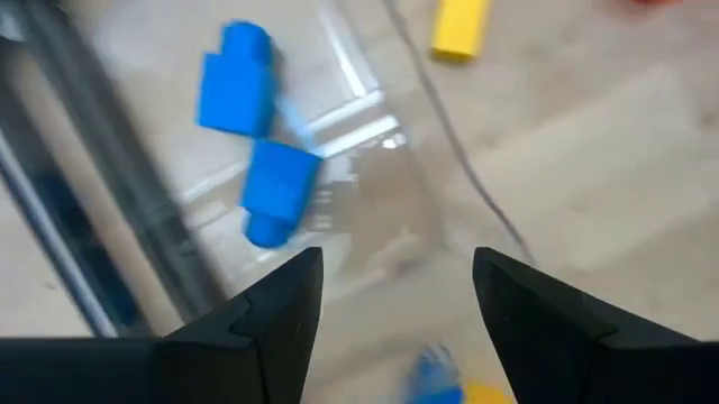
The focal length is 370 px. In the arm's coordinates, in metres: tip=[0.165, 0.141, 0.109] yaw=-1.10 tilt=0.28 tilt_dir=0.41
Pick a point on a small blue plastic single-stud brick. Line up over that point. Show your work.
Small blue plastic single-stud brick: at (283, 170)
Where the gripper would land: (376, 223)
Offset right in the picture ≈ -0.050 m
Offset up in the picture ≈ 0.032 m
Picture right, in the arm's axes = (cos(yaw), sin(yaw)) = (cos(-1.10), sin(-1.10)) = (0.454, -0.891)
Picture up, in the arm's axes = (-sin(yaw), cos(yaw)) = (0.891, 0.454)
Move = offset right × picture right + offset up × picture up = -0.050 × (0.454, -0.891) + 0.032 × (0.891, 0.454) = (0.006, 0.059) m
Target = tip + move = (0.165, 0.141) + (0.006, 0.059) = (0.171, 0.200) m
Distance to move = √(0.006² + 0.059²) = 0.059 m
Lined up before the move (within 0.02 m)? 0.059 ≥ 0.02, so no
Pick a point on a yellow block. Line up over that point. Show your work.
Yellow block: at (457, 40)
Where the gripper would land: (376, 223)
Offset right in the picture ≈ 0.045 m
Offset up in the picture ≈ 0.105 m
Picture right, in the arm's axes = (cos(yaw), sin(yaw)) = (cos(-1.10), sin(-1.10)) = (0.454, -0.891)
Picture up, in the arm's axes = (-sin(yaw), cos(yaw)) = (0.891, 0.454)
Move = offset right × picture right + offset up × picture up = 0.045 × (0.454, -0.891) + 0.105 × (0.891, 0.454) = (0.114, 0.008) m
Target = tip + move = (0.165, 0.141) + (0.114, 0.008) = (0.279, 0.149) m
Distance to move = √(0.114² + 0.008²) = 0.114 m
Lined up before the move (within 0.02 m)? 0.114 ≥ 0.02, so no
